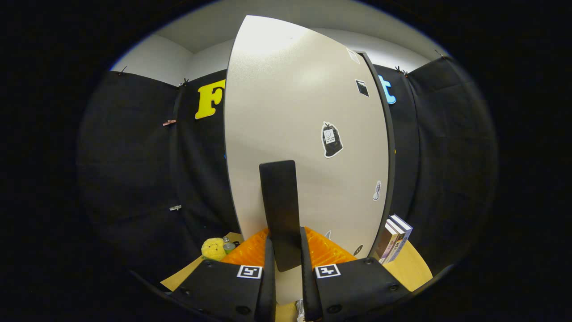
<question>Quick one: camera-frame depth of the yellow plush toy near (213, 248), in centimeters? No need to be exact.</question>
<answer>50 centimeters</answer>
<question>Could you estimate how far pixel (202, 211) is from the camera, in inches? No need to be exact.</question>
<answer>32 inches</answer>
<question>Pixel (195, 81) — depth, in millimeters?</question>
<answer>738 millimeters</answer>
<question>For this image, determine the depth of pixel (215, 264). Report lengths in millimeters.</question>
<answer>62 millimeters</answer>
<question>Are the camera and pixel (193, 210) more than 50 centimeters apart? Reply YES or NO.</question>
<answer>YES</answer>
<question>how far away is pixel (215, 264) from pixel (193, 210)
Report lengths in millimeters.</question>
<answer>989 millimeters</answer>
